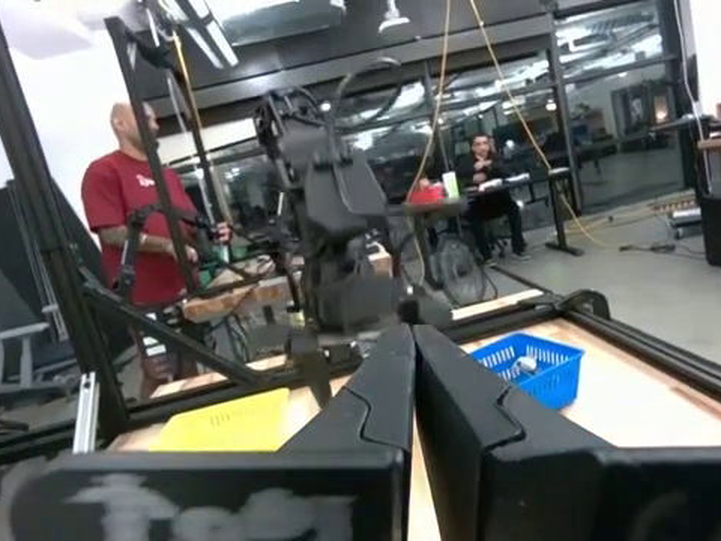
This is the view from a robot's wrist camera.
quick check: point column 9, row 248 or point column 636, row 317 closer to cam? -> Point column 636, row 317
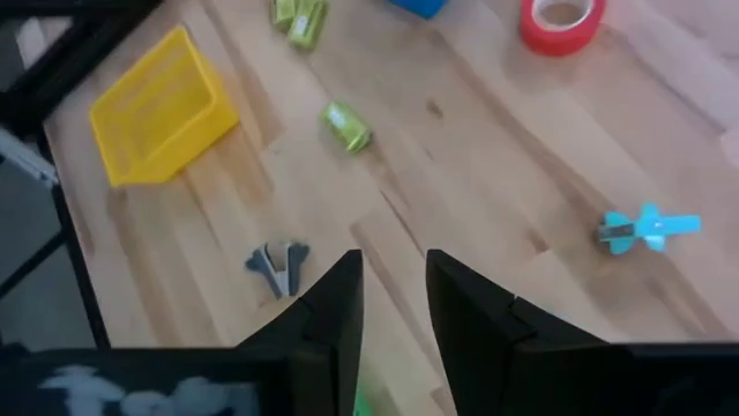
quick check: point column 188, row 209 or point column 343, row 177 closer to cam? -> Point column 343, row 177
